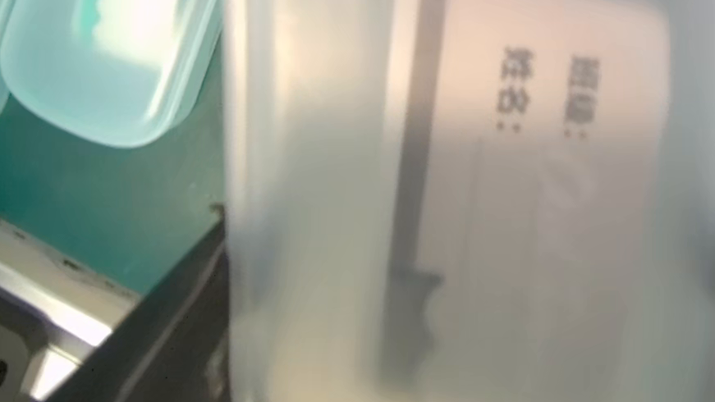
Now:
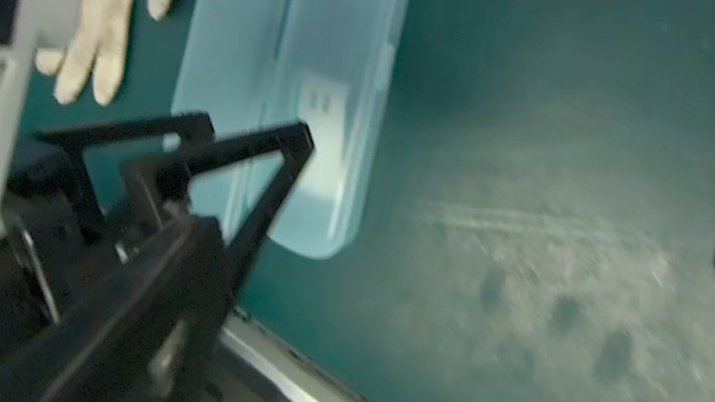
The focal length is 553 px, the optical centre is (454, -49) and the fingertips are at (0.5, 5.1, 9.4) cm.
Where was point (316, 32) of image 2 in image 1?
out of view
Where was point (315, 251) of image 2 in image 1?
[121, 136]
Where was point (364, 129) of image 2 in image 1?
out of view
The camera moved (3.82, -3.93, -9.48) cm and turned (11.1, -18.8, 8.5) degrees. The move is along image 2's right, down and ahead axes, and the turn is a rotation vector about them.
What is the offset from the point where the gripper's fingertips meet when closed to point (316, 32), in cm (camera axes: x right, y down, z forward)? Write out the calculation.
Match in image 1: out of view, so can't triangulate
Depth ≈ 34.1 cm
Right of the camera ≈ -8.5 cm
Down from the camera ≈ 4.6 cm
Offset = (right, down, depth) − fingertips = (-8.5, 4.6, 34.1) − (0.5, 5.1, 9.4) = (-9.0, -0.5, 24.7) cm
Is that point where the fingertips would close? no
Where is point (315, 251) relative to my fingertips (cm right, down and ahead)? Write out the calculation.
Match in image 1: (121, 136)
Lens distortion: small
With the camera's turn undone = (121, 136) rotated by (-11.1, 18.8, -8.5) degrees = (352, 267)
Parallax in x = 352 − 315 = 37 px
Pixels from centre = 352 − 454 = -102 px
Depth = (focal length × move right − pixels from centre × move ahead) ÷ parallax = (553 × 3.82 − (-102) × (-9.48)) ÷ 37 = (2112.46 − 966.96) ÷ 37 = 1145.5 ÷ 37 = 31.0 cm
Right of the camera ≈ -7.9 cm
Down from the camera ≈ 15.7 cm
Offset = (right, down, depth) − fingertips = (-7.9, 15.7, 31.0) − (0.5, 5.1, 9.4) = (-8.4, 10.6, 21.6) cm
Is that point where the fingertips would close? no
